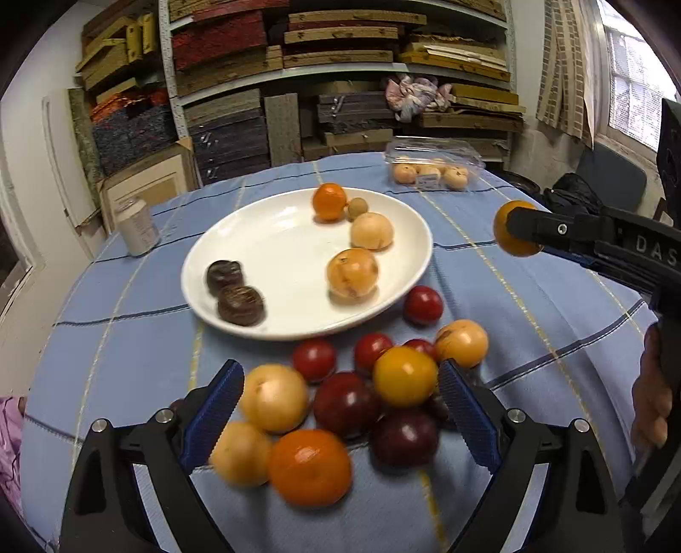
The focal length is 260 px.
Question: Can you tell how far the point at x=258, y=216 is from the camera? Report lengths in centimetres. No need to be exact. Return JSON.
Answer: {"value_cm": 33}

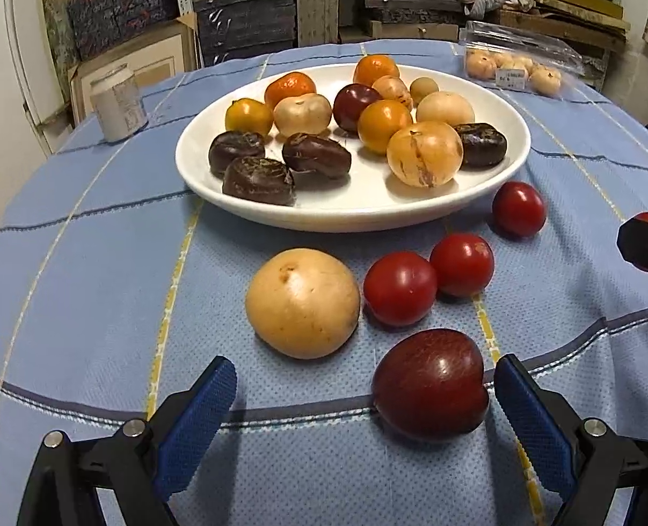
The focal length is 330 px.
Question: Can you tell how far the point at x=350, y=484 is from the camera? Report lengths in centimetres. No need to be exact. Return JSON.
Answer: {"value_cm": 10}

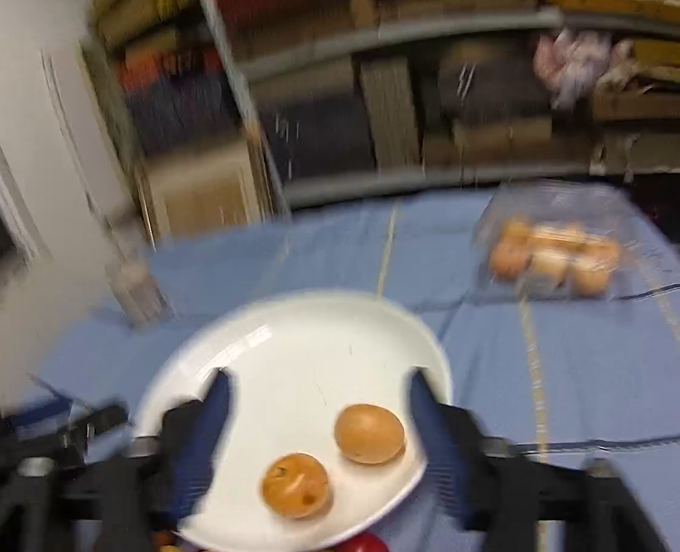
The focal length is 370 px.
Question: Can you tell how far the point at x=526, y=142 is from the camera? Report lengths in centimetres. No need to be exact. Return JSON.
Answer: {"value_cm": 108}

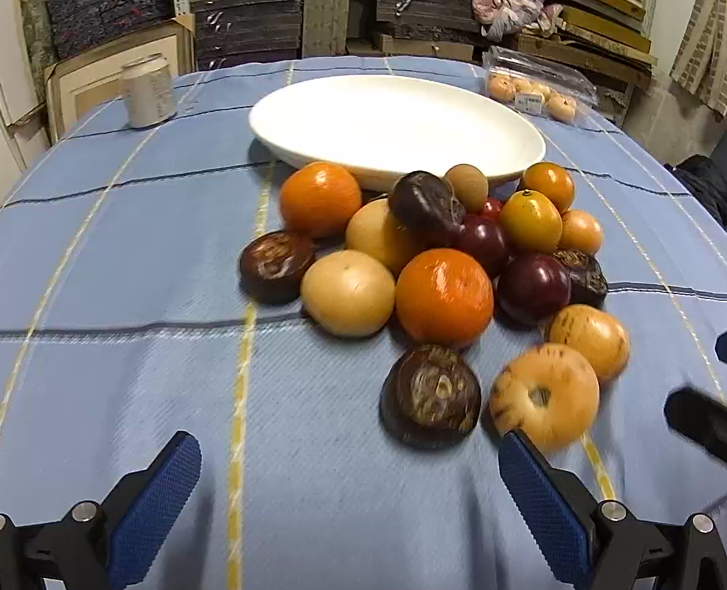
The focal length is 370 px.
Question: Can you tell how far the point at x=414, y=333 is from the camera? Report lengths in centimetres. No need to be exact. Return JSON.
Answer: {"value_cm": 16}

